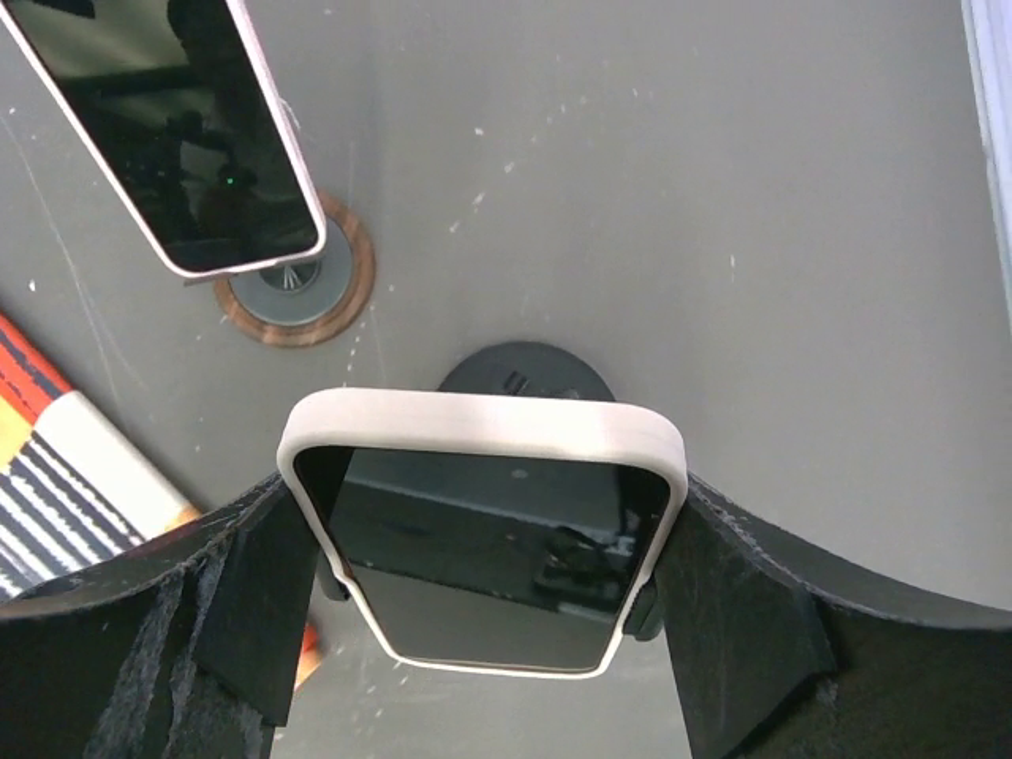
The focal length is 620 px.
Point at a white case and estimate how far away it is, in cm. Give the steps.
Pixel: (483, 522)
Opposite edges: (309, 524), (663, 543)
Span in the image = sqrt((663 - 309)^2 + (543 - 524)^2) = 355 px
Real span: about 7.3 cm
Depth = focal length * real span / span in the image = 620 * 7.3 / 355 = 12.7 cm
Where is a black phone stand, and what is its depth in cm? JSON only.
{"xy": [527, 372], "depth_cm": 34.9}
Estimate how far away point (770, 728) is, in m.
0.081
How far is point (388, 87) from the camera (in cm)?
37.6
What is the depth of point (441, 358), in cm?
36.4
